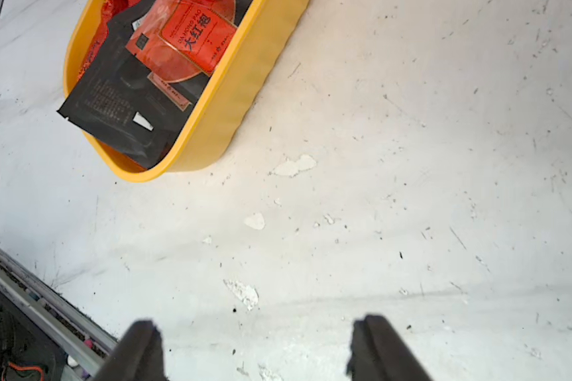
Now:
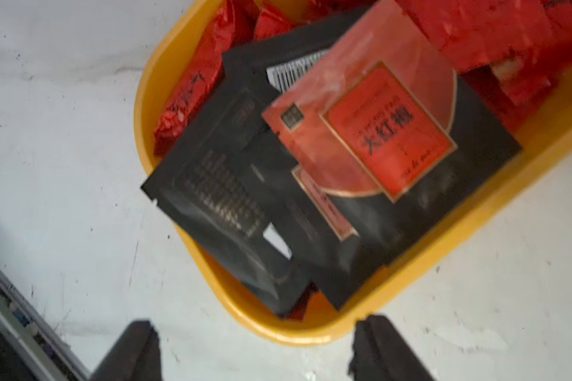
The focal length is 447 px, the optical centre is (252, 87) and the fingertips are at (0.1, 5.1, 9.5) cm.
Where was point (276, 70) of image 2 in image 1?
[137, 22]
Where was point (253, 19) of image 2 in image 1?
out of view
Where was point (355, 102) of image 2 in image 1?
[176, 20]
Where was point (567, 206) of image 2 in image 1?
[332, 54]
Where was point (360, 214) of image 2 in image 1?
[191, 90]
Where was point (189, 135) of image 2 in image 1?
[88, 74]
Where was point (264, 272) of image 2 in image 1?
[136, 143]
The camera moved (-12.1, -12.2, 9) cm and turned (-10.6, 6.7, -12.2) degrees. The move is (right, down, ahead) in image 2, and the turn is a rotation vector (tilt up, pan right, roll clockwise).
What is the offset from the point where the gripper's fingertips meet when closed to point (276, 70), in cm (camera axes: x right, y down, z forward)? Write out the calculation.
Match in image 1: (137, 22)
Lens distortion: small
Corrected for the turn = (137, 22) rotated by (10.6, -6.7, 12.2) degrees = (99, -101)
Shift in x = 99 − 276 = -177 px
Pixels from centre = 99 − 252 = -153 px
Depth = (focal length × move right − pixels from centre × move ahead) / shift = (447 × (-12.1) − (-153) × 9) / (-177) = (-5408.7 − (-1377)) / (-177) = -4031.7 / (-177) = 22.8 cm
Right of the camera = (x − centre x) × depth / focal length = (276 − 252) × 22.8 / 447 = 1.2 cm
Down from the camera = (y − centre y) × depth / focal length = (70 − 87) × 22.8 / 447 = -0.9 cm
From the fingertips = (right, down, depth) − fingertips = (1.2, -0.9, 22.8) − (0.1, 5.1, 9.5) = (1.1, -6.0, 13.3) cm
Would the fingertips close on that exact spot? no
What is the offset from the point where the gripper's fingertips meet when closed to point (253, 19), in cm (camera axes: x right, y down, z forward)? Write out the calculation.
Match in image 1: out of view, so can't triangulate
Estimated depth ≈ 24.7 cm
Right of the camera ≈ 0.1 cm
Down from the camera ≈ -3.5 cm
From the fingertips = (right, down, depth) − fingertips = (0.1, -3.5, 24.7) − (0.1, 5.1, 9.5) = (0.0, -8.6, 15.2) cm
Would the fingertips close on that exact spot? no
